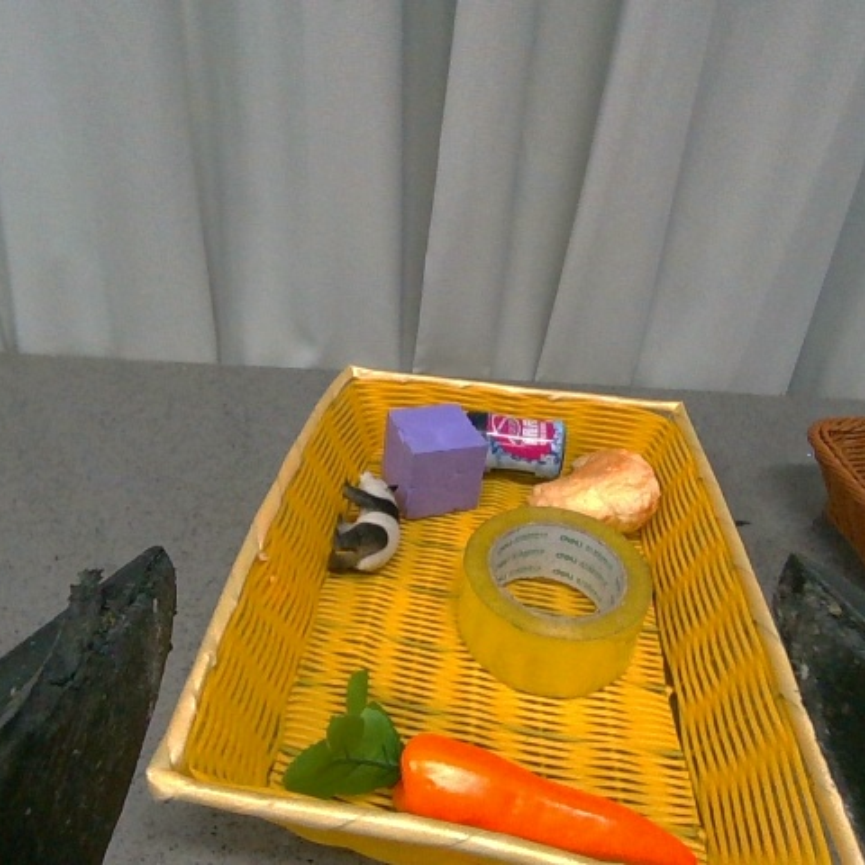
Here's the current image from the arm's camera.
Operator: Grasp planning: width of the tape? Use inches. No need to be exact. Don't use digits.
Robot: Four inches
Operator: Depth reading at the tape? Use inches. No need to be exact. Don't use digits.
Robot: Fifteen inches
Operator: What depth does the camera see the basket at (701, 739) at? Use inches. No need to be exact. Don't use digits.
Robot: Fifteen inches
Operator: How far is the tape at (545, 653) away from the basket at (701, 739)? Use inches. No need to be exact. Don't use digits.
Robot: Four inches
